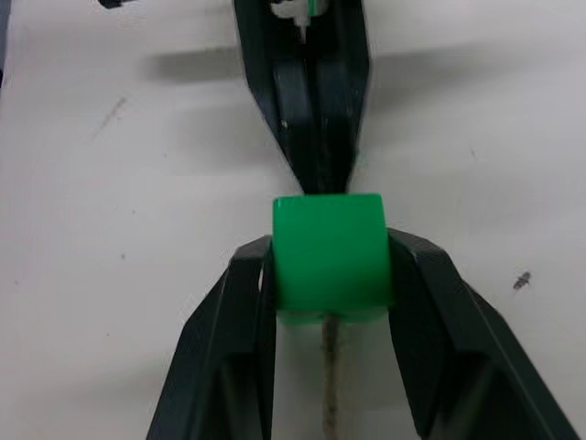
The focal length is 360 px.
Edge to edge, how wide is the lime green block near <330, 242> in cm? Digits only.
2.6

